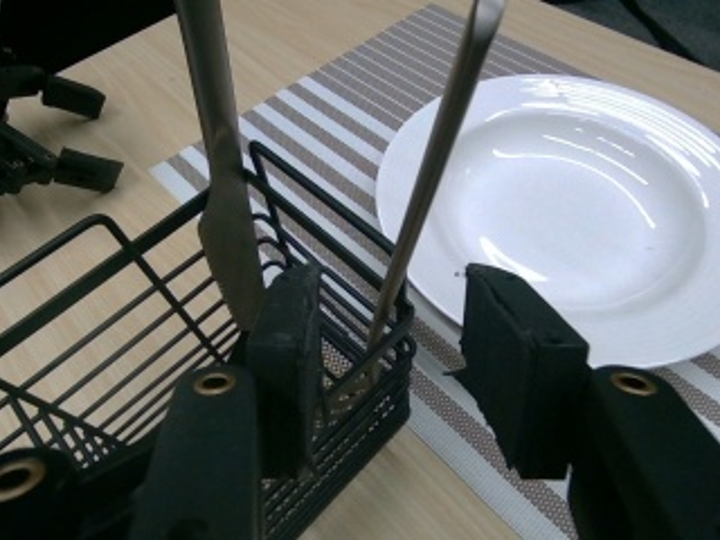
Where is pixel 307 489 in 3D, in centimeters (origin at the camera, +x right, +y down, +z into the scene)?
(-2.0, 8.4, 18.8)

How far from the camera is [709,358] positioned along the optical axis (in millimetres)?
254

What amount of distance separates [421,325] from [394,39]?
0.276 meters

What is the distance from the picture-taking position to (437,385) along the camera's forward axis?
25.3cm

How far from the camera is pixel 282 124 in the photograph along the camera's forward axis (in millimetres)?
370

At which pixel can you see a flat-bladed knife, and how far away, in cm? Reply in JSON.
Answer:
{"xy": [226, 212], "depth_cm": 16.4}

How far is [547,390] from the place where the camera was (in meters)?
0.073

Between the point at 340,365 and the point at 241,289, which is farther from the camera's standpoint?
the point at 340,365

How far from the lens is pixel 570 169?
31.8cm

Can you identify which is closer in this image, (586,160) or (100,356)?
(100,356)

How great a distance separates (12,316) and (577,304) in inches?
12.86

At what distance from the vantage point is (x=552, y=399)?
0.241ft

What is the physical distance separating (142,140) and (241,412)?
36.3 cm

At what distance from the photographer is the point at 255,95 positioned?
0.392m

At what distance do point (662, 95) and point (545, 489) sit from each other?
0.307 metres

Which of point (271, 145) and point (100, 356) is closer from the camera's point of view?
point (100, 356)

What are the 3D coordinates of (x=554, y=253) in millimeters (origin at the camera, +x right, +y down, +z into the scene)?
(113, -10, 285)

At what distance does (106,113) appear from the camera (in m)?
0.391
